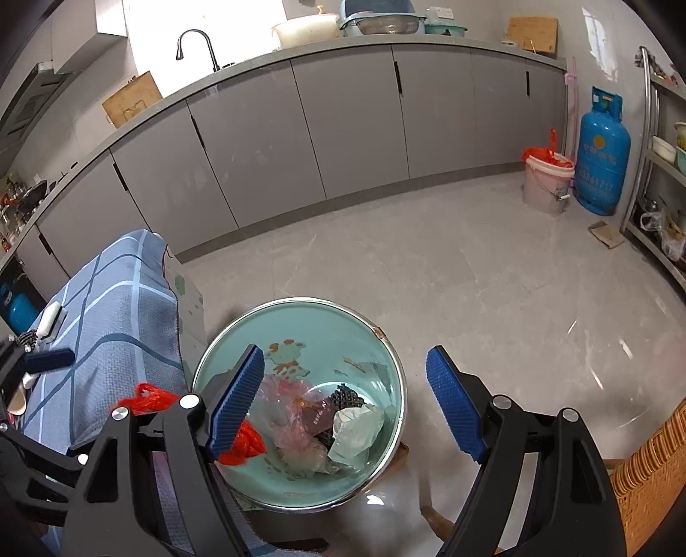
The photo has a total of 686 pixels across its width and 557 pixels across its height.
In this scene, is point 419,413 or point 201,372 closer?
point 201,372

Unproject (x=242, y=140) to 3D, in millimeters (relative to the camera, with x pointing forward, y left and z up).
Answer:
(891, 399, 557)

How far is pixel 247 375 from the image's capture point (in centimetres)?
9.3

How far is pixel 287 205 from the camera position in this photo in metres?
1.14

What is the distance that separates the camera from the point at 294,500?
0.18 meters

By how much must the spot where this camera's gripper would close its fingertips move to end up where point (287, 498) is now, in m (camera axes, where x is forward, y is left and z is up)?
(0.058, 0.055, -0.172)

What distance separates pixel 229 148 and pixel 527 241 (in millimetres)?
1237

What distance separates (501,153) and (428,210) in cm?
63.6

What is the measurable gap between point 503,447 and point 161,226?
1360 millimetres

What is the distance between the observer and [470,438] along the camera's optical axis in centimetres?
6.4

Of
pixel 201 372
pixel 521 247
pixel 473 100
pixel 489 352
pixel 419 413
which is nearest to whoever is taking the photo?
pixel 201 372

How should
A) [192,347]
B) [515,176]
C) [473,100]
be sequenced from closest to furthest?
[192,347] → [473,100] → [515,176]

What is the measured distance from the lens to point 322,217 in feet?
3.94

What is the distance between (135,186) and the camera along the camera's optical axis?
852mm

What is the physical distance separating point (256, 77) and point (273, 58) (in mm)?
99

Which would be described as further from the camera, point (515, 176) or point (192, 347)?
point (515, 176)

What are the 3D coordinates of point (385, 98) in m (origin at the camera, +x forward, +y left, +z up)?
(0.890, -0.172, 0.751)

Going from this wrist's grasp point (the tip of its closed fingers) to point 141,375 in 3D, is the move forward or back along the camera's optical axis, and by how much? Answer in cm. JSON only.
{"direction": "forward", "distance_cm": 4.2}

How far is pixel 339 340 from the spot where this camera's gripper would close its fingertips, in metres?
0.19

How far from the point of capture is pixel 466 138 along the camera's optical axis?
3.509ft

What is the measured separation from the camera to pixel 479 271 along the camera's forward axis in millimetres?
807

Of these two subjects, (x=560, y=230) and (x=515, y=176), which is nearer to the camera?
(x=560, y=230)

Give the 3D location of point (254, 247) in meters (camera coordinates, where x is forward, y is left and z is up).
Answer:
(1.151, 0.406, 0.152)

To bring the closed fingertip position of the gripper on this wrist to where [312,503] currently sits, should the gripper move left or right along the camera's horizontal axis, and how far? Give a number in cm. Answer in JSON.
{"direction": "left", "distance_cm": 2.8}

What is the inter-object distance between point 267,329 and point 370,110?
998 mm

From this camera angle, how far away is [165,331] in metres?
0.26

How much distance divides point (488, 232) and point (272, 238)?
3.048 feet
